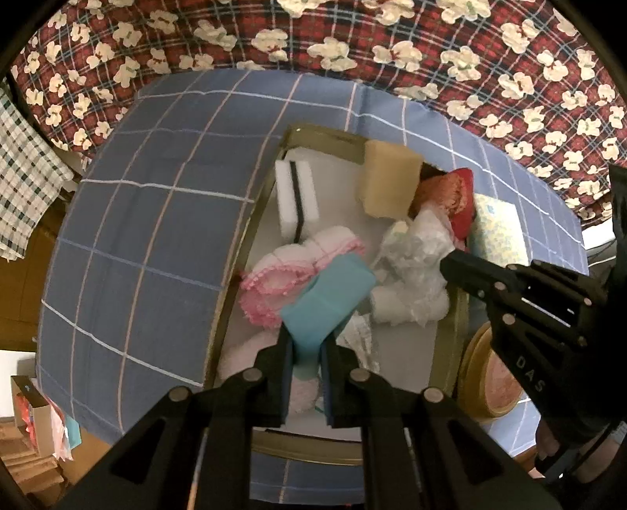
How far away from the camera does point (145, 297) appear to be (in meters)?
0.194

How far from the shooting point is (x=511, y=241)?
0.200m

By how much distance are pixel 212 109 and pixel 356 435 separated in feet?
1.403

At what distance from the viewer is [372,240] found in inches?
8.93

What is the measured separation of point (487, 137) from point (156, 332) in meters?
0.623

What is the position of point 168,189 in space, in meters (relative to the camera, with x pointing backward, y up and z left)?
(-0.225, 0.088, 0.155)

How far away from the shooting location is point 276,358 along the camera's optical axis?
3.43 inches

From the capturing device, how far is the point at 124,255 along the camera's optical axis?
0.659 feet

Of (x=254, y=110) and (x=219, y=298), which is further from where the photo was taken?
(x=254, y=110)

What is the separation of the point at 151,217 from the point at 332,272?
8.39 inches

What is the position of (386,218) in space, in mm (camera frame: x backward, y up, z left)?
(-234, 52, -83)

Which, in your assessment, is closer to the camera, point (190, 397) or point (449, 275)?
point (190, 397)

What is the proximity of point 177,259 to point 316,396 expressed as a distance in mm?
175

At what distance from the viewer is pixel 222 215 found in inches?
8.83

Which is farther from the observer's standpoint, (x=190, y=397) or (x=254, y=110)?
(x=254, y=110)

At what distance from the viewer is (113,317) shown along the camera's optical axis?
0.184 m

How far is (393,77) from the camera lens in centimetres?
27.6

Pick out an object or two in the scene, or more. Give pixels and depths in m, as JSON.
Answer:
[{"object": "pink-trimmed white cloth", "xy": [289, 263], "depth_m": 0.168}, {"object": "plastic wrap", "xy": [415, 266], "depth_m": 0.147}, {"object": "tan sponge", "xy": [390, 179], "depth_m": 0.173}, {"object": "gold-rimmed box", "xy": [230, 298], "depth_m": 0.166}]
